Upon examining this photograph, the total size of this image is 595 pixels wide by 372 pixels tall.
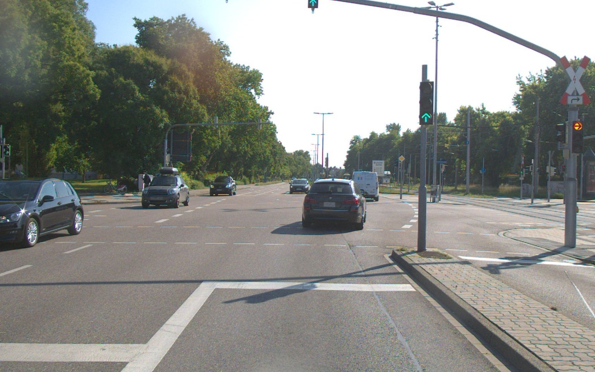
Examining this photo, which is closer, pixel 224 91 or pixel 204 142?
pixel 224 91

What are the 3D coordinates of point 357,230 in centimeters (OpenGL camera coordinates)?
(174, -123, -1663)

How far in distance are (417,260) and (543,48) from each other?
8.26 metres

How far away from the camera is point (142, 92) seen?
45791 mm

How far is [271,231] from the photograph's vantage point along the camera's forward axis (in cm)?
1569

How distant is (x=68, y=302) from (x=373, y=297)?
373 cm

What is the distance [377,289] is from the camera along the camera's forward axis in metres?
7.98

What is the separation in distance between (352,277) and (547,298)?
2.80 meters

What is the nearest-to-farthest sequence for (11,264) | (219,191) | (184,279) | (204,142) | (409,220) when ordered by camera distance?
(184,279) → (11,264) → (409,220) → (219,191) → (204,142)

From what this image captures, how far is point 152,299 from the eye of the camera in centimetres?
713

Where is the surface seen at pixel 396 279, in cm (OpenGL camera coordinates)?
(150, -135, -864)

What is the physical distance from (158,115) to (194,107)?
4404mm

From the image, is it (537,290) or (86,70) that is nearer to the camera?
(537,290)

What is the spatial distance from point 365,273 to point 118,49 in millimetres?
41637

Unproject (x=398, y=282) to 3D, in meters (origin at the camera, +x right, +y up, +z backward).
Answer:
(1.48, -1.36, -8.45)

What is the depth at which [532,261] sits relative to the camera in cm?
1126

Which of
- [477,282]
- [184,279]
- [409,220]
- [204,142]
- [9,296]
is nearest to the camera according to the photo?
[9,296]

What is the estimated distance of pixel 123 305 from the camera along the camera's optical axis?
6766 mm

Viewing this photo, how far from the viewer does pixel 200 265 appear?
9813 millimetres

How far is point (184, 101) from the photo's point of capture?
46746 millimetres

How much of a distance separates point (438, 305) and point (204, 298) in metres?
2.90

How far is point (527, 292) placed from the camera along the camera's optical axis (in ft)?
23.6

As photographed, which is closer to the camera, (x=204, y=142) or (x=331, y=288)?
(x=331, y=288)
